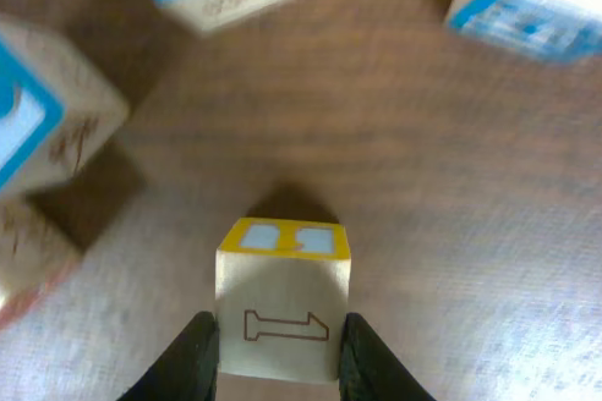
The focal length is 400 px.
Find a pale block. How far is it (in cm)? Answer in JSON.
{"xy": [284, 257], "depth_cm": 8.6}
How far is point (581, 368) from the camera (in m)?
0.11
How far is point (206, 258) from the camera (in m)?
0.12
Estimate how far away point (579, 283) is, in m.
0.11
